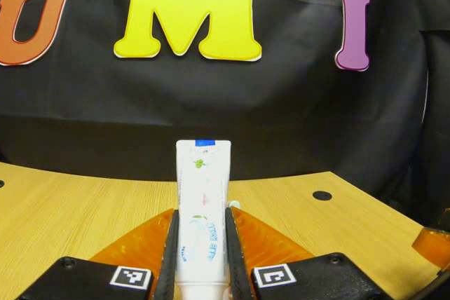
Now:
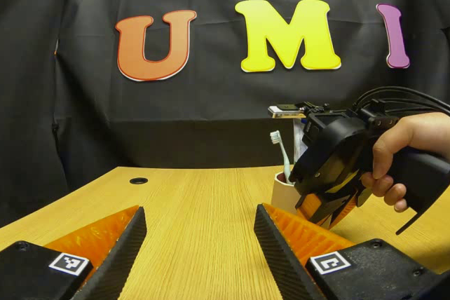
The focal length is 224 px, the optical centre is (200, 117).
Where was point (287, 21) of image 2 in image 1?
out of view
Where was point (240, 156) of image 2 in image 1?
[105, 166]
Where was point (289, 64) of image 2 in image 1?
[180, 50]
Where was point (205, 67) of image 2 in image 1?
[72, 50]
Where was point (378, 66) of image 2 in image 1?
[320, 64]
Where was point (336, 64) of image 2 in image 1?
[254, 55]
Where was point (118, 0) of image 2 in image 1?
out of view
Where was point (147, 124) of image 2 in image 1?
[10, 118]
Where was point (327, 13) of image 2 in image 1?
out of view
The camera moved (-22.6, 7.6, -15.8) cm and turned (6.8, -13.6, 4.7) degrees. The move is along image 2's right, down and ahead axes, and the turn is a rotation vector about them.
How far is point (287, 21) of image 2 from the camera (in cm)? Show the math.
Same point in image 1: out of view, so can't triangulate
Depth by eye ≈ 65.0 cm
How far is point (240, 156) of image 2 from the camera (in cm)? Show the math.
Same point in image 1: (105, 166)
Lens distortion: too large to triangulate
Depth by eye ≈ 69.6 cm
